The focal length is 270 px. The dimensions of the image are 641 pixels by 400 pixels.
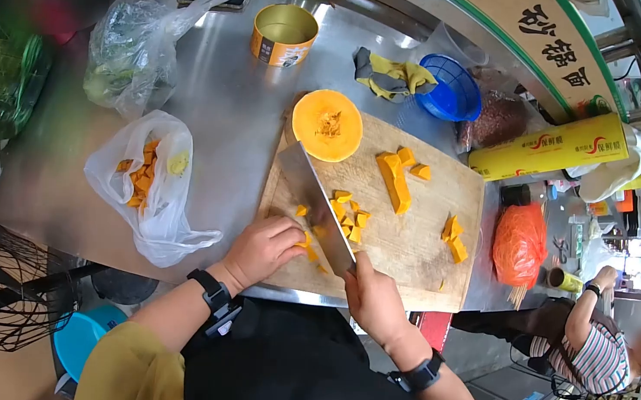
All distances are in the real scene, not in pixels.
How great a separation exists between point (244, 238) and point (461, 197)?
468mm

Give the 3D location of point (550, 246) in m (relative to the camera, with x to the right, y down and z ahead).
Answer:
(0.978, 0.170, 0.802)

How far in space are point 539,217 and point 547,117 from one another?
293 mm

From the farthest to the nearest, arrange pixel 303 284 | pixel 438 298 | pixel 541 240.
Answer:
pixel 541 240 > pixel 438 298 > pixel 303 284

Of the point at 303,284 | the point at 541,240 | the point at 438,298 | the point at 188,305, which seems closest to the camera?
the point at 188,305

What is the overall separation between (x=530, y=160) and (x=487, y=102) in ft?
0.624

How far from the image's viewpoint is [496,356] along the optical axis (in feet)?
6.073

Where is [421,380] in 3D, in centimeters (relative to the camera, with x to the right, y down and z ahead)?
(12.6, 22.4, 25.7)

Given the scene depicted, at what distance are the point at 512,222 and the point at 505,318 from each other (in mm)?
534

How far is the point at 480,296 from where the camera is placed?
0.575 metres

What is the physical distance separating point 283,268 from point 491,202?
0.589m

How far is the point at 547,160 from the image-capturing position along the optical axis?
389mm

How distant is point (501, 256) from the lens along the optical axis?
1.892ft

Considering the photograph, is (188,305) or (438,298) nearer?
(188,305)

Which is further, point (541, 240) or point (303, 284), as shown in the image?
point (541, 240)

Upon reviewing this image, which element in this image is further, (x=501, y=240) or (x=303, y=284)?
(x=501, y=240)

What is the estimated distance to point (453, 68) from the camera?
0.574m

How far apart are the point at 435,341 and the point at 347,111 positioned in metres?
1.248

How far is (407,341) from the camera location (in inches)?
11.00

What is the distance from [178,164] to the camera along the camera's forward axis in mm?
326

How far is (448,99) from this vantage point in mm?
570

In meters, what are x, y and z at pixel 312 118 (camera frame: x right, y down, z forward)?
(-0.012, -0.125, 0.396)

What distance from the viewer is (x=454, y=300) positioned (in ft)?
1.679
